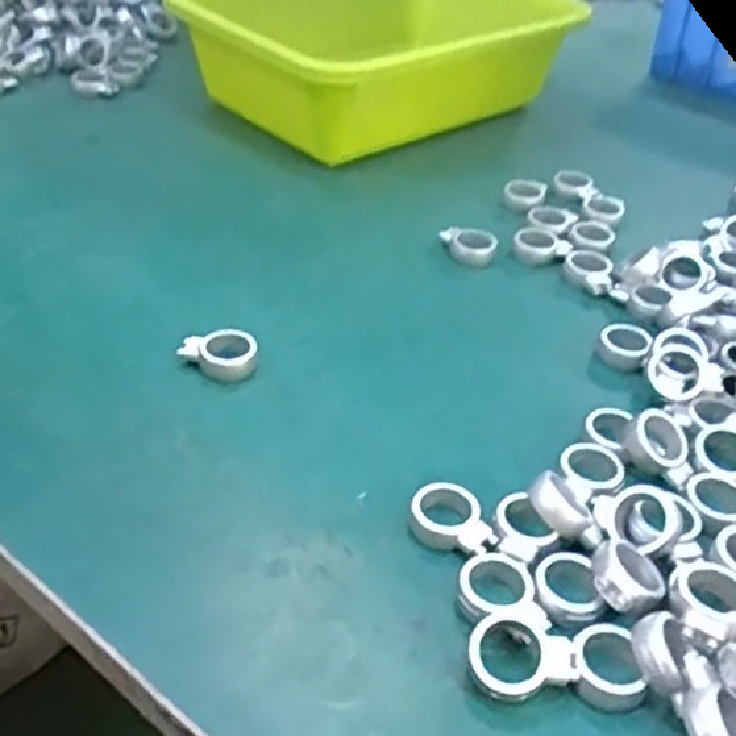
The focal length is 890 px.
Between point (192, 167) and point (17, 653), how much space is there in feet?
2.130

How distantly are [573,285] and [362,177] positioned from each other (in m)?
0.170

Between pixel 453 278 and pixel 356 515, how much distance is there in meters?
0.185

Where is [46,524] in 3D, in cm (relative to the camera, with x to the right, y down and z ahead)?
(-11.7, 5.7, 33.0)

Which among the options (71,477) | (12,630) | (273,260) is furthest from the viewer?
(12,630)

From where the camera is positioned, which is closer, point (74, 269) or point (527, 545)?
point (527, 545)

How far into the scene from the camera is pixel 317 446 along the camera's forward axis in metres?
0.364

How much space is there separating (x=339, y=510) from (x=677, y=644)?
0.127 meters

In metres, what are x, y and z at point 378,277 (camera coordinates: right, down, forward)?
(0.006, -0.048, 0.476)

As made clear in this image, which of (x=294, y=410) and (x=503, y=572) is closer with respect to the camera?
(x=503, y=572)

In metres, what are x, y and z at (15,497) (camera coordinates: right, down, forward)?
(-0.132, 0.048, 0.338)

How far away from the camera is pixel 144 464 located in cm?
35.3

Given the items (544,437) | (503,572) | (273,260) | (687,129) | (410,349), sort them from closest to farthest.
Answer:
1. (503,572)
2. (544,437)
3. (410,349)
4. (273,260)
5. (687,129)

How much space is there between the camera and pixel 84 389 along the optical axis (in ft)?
1.268

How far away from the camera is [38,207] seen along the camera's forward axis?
1.679 feet

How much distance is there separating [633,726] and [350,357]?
0.660ft

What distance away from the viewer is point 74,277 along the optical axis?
453 millimetres

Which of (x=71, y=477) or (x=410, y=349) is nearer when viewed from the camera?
(x=71, y=477)

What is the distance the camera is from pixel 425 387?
1.332 ft

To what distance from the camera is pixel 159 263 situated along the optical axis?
18.64 inches

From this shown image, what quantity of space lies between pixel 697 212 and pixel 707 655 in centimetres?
33.9

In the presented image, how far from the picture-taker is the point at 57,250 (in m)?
0.475

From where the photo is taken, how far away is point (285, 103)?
0.535 m
